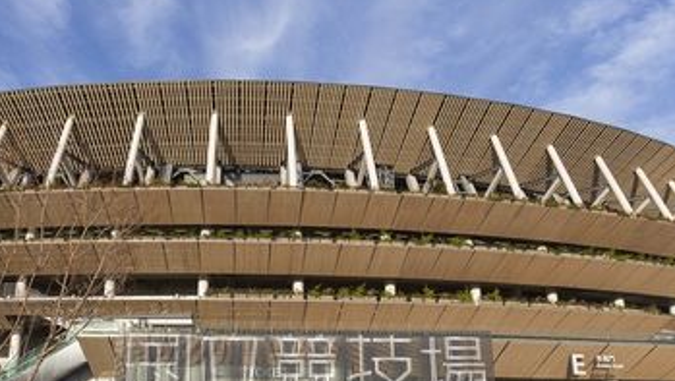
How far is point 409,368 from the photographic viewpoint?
1908 cm

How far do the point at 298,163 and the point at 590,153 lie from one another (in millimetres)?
21983

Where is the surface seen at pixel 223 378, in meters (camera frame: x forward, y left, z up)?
(18.43, 3.69, -6.03)

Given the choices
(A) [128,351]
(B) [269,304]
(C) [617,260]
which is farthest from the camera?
(C) [617,260]

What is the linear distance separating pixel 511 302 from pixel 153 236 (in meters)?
20.9

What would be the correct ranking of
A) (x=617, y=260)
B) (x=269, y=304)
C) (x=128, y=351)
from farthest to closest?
(x=617, y=260), (x=269, y=304), (x=128, y=351)

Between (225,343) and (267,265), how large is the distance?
16456 mm

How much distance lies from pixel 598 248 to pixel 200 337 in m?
31.9

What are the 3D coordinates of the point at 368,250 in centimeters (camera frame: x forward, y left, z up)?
(3482, -165, -351)

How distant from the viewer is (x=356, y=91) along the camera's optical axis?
40.6m

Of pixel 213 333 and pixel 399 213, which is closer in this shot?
pixel 213 333

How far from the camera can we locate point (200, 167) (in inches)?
1709

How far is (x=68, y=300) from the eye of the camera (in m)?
29.7

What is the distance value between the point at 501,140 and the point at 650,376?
18.0 m

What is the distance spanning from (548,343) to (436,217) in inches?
388

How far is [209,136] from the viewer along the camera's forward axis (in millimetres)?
39178

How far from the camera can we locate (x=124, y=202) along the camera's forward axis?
32513 millimetres

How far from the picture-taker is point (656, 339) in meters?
33.8

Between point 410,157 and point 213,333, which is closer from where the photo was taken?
point 213,333

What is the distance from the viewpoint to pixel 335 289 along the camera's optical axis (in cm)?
3777

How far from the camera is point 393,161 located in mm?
44811

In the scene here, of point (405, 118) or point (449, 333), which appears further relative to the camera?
point (405, 118)

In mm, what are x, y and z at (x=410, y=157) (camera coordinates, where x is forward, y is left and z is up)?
(44852, -5064, 2246)
